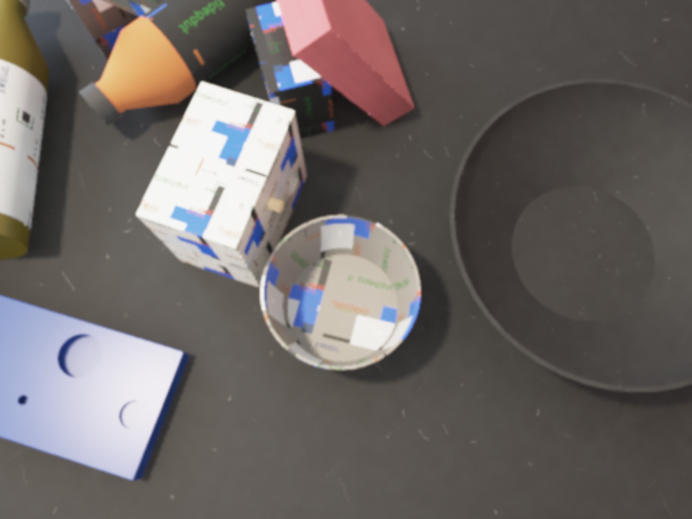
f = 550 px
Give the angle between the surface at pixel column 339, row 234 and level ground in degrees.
78°
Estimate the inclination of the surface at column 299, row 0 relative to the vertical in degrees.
59°
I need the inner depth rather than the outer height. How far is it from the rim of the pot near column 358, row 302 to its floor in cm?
4.8 cm
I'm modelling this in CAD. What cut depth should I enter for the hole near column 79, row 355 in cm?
0.8 cm
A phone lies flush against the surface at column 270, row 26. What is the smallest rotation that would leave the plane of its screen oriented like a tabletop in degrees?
0°
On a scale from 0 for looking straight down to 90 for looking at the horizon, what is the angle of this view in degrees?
19°
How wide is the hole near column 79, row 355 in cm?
3.1 cm
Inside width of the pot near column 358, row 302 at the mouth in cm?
10.2 cm
